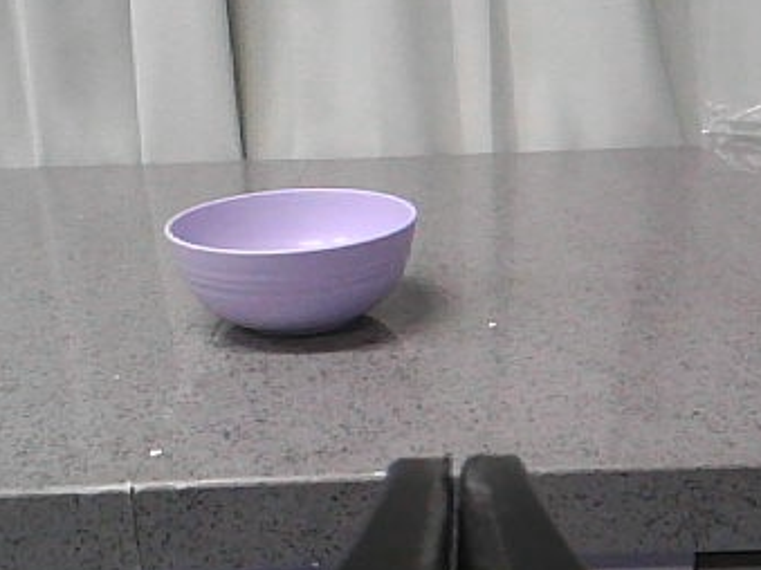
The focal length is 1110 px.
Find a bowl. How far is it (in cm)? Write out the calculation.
Position in the image: (288, 261)
Edge pixels: (178, 261), (405, 261)
Apparent size = 405 - 178 = 227 px
Actual size ≈ 11.2 cm
Distance = focal length · actual size / apparent size = 1110 · 11.2 / 227 = 54.8 cm
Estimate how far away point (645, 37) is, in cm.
101.4
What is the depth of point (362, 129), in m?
1.04
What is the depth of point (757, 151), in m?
1.00
